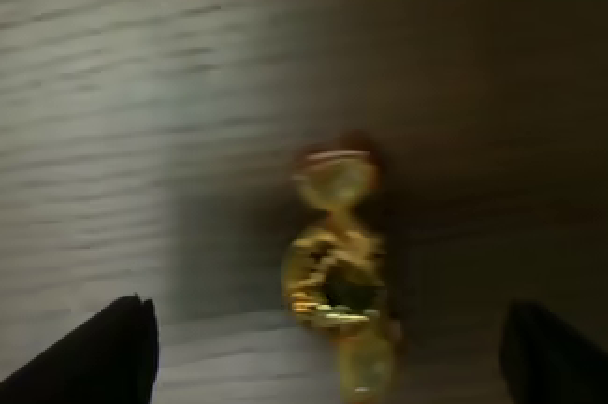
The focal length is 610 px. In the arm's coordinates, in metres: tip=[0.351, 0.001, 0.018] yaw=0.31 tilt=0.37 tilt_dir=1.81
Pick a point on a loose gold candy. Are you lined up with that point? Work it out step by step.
Loose gold candy: pixel (341, 283)
Where the gripper would land: (337, 272)
Error right in the picture ≈ 0.000 m
Error up in the picture ≈ -0.002 m
Picture right, in the arm's axes = (cos(yaw), sin(yaw)) = (cos(0.31), sin(0.31)) = (0.952, 0.305)
Picture up, in the arm's axes = (-sin(yaw), cos(yaw)) = (-0.305, 0.952)
Move = error right × picture right + error up × picture up = 0.000 × (0.952, 0.305) + (-0.002) × (-0.305, 0.952) = (0.001, -0.002) m
Target = tip + move = (0.351, 0.001) + (0.001, -0.002) = (0.352, -0.001) m
Length of the move = √(0.001² + (-0.002)²) = 0.002 m
Lined up (within 0.02 m)? 0.002 < 0.02, so yes
